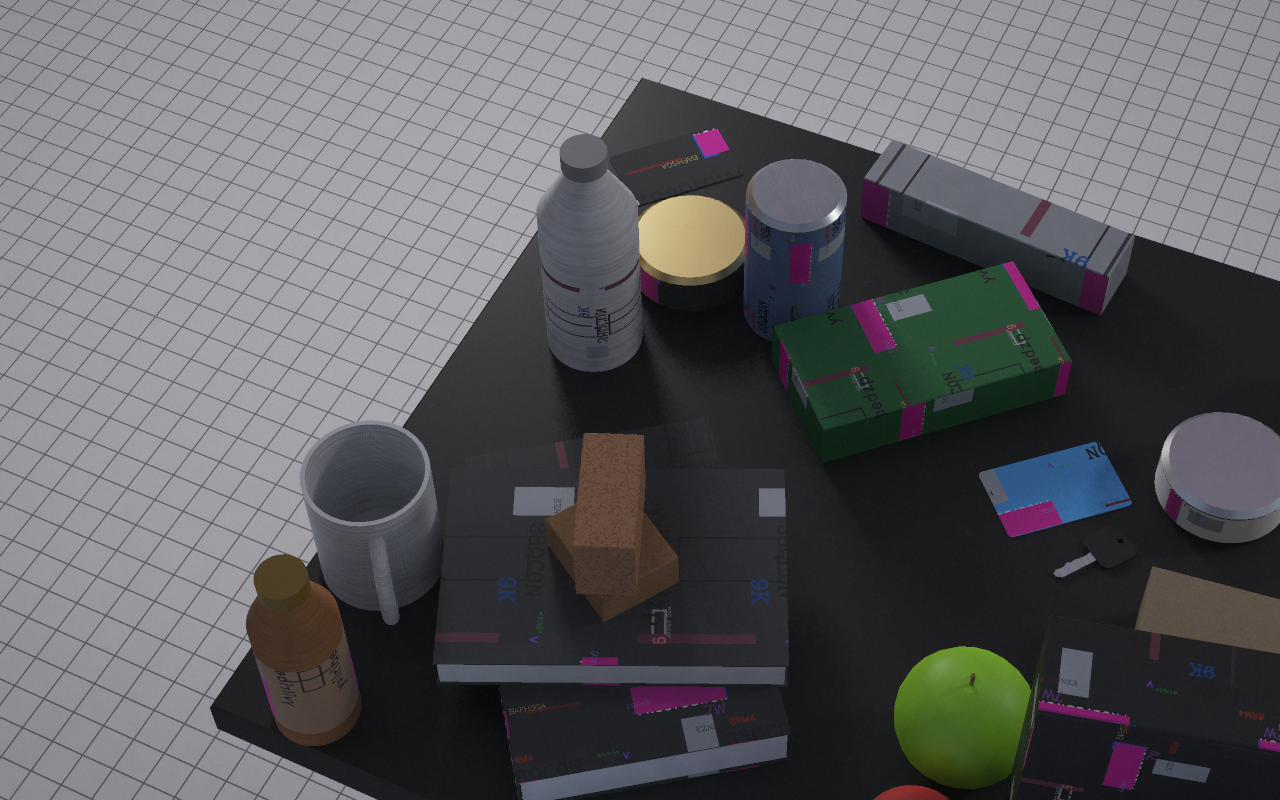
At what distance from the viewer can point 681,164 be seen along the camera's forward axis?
157.1 cm

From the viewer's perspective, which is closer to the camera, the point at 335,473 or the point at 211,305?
the point at 335,473

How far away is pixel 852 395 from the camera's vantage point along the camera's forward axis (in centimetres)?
138.7

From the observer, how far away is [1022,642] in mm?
1313

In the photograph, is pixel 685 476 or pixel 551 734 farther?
pixel 685 476

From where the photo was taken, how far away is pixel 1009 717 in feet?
3.95

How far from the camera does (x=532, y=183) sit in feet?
8.49

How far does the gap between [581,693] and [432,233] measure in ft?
4.43

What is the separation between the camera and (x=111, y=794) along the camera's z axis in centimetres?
209.1

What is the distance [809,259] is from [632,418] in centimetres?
16.0

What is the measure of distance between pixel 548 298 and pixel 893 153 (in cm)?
28.3

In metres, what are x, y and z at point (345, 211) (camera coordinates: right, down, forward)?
(-0.355, -0.228, 2.566)

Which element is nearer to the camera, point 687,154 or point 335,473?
point 335,473

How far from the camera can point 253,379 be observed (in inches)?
94.84

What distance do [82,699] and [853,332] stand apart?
3.546 ft

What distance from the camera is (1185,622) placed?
49.59 inches

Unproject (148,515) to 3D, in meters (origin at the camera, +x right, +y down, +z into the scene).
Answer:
(-0.531, 0.125, 2.296)
